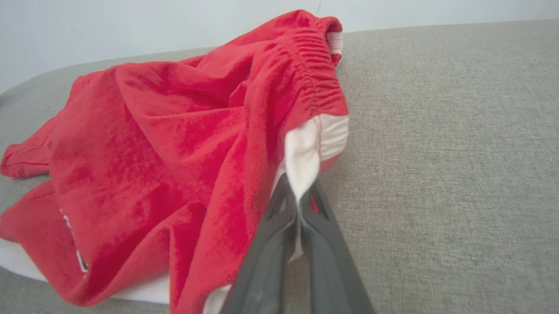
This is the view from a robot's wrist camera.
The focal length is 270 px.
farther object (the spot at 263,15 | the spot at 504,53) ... the spot at 263,15
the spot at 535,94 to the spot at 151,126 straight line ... 0.240 m
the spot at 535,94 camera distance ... 0.159 m
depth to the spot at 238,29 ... 0.555 m
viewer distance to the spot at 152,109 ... 0.157 m
